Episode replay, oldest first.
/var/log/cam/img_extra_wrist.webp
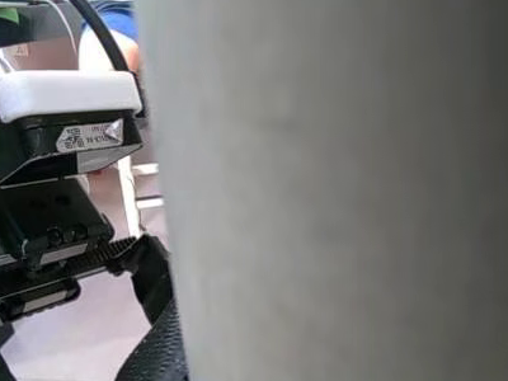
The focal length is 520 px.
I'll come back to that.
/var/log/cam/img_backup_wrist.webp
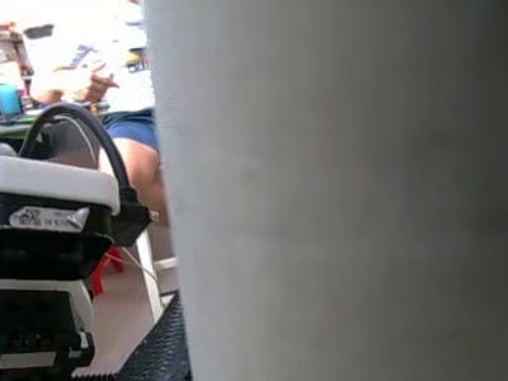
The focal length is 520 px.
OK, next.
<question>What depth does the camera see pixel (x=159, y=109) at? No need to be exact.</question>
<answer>5 centimeters</answer>
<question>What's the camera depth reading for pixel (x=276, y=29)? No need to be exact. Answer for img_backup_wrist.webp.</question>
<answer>4 centimeters</answer>
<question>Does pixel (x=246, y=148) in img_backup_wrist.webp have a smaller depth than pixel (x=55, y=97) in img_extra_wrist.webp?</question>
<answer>yes</answer>
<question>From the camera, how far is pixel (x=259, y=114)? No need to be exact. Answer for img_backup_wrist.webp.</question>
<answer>4 centimeters</answer>
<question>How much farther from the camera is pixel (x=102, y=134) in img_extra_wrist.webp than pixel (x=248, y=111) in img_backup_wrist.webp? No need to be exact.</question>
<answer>12 centimeters</answer>
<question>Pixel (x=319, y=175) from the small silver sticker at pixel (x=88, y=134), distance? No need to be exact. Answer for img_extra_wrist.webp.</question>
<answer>13 centimeters</answer>
